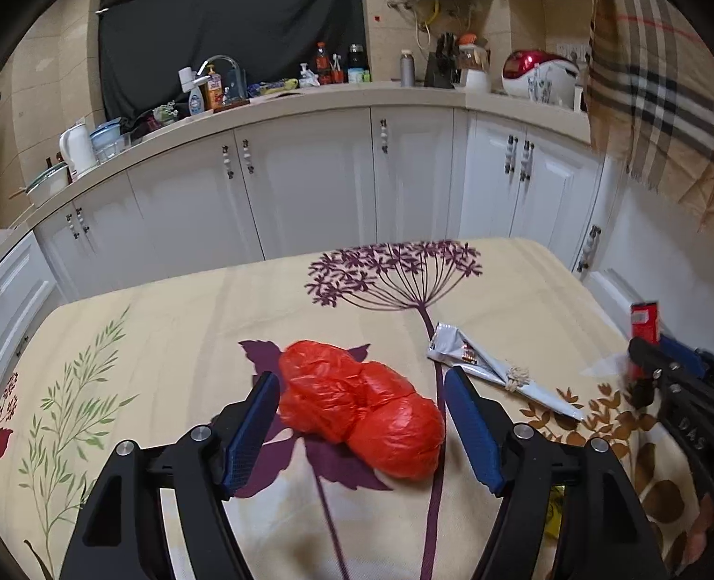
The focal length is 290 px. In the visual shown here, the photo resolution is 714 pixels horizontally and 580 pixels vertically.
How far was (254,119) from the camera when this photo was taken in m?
0.720

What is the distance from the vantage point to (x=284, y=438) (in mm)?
146

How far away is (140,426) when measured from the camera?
0.477 ft

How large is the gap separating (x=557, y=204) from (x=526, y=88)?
44.7 cm

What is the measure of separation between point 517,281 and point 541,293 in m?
0.026

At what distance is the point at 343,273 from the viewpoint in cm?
26.2

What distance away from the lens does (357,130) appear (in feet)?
2.697

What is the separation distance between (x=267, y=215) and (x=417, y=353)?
0.895 metres

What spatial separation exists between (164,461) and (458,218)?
118.5 centimetres

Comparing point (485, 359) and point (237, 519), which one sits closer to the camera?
point (237, 519)

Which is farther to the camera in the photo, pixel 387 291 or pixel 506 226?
pixel 506 226

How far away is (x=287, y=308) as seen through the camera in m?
0.233

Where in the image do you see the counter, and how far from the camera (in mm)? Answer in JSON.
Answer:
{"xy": [295, 103], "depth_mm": 715}

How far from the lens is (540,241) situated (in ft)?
2.121

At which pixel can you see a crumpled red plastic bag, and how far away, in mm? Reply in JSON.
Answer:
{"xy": [362, 409], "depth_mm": 125}

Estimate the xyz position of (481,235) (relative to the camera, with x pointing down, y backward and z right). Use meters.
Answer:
(-0.200, -0.958, 0.451)

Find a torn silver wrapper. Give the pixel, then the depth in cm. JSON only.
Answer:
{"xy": [493, 367], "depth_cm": 15.8}

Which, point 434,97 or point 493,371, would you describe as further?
point 434,97

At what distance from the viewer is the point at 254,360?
19.2cm

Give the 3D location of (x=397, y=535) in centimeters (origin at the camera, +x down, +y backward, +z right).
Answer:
(11.8, -9.9, 1.9)
